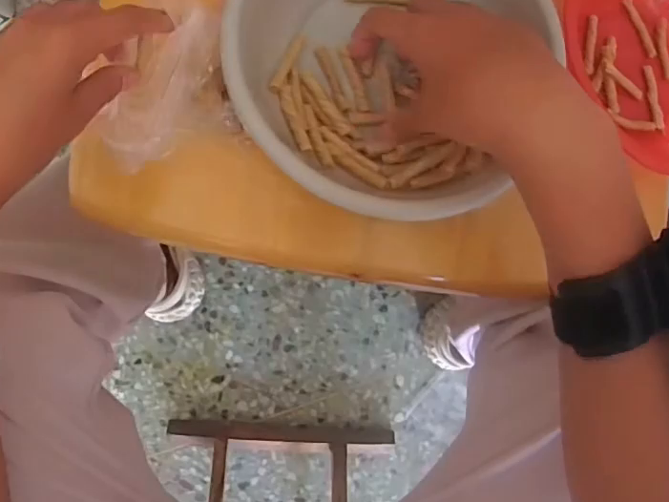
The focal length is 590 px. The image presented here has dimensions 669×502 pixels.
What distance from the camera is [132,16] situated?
27.3 cm

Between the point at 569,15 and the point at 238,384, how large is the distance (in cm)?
65.4

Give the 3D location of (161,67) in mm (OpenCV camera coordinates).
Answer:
(-92, -101, 299)

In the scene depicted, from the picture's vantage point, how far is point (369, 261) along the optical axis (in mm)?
375

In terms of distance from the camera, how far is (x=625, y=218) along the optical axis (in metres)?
0.234

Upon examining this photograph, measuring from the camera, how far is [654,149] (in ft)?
1.168

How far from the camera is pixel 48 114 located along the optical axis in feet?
0.756

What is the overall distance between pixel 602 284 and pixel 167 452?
0.730 metres

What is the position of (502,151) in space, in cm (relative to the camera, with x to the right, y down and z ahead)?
(7.3, -4.3, 24.5)

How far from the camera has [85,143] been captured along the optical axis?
356 mm

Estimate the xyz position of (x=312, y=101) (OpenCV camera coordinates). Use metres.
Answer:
(-0.012, -0.092, 0.354)

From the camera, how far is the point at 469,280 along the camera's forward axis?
15.26 inches

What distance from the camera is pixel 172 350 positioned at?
0.799 meters

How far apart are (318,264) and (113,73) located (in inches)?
6.77

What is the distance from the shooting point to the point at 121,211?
362mm
